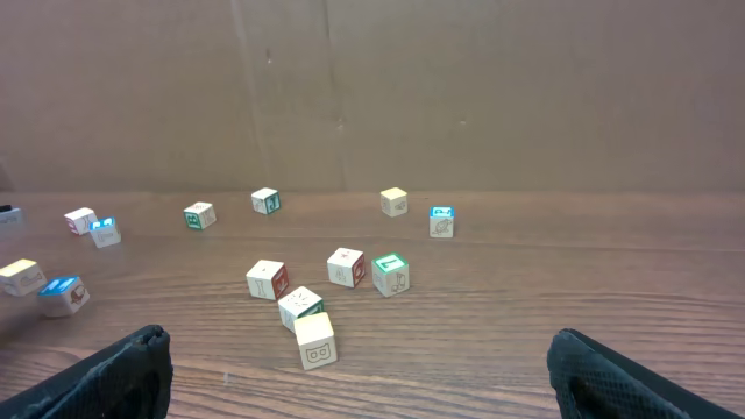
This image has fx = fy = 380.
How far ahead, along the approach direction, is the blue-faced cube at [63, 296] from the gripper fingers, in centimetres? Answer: approximately 24.4 cm
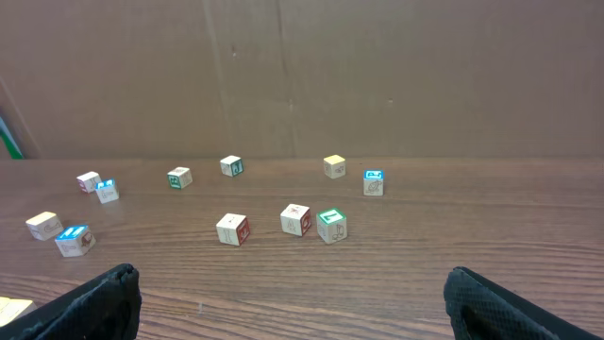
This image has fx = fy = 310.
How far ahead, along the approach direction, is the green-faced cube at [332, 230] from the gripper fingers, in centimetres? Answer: approximately 24.6 cm
